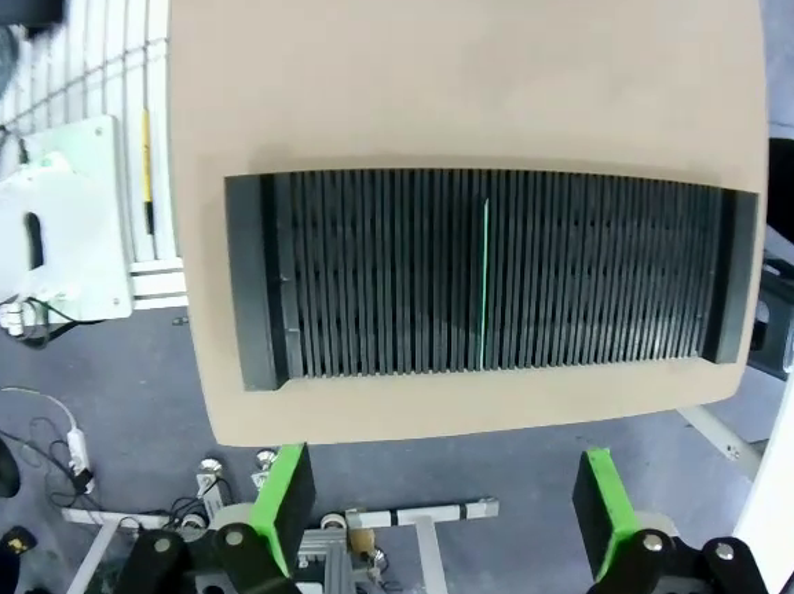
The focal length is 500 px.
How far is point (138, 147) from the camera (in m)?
0.48
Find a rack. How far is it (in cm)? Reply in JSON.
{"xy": [340, 272], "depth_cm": 40.2}
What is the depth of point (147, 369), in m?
1.34
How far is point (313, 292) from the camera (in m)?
0.40
